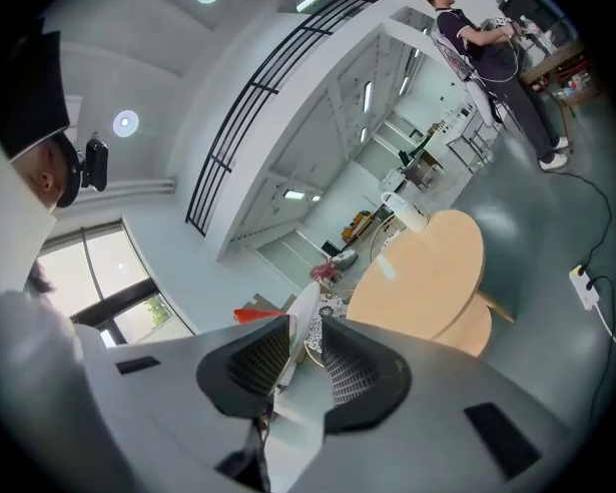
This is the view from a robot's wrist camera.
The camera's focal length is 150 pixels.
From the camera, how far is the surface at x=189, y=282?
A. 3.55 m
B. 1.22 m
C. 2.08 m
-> C.
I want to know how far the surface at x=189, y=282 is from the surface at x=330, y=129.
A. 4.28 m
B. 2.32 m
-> A.
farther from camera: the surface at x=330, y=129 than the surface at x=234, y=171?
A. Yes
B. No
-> A.
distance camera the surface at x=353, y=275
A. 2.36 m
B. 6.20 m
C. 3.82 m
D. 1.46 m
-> C.
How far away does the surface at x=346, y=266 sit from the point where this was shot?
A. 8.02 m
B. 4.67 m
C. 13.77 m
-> B.
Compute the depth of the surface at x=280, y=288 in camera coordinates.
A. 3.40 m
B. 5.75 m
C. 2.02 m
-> A.
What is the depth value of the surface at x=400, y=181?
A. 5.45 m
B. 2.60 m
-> A.
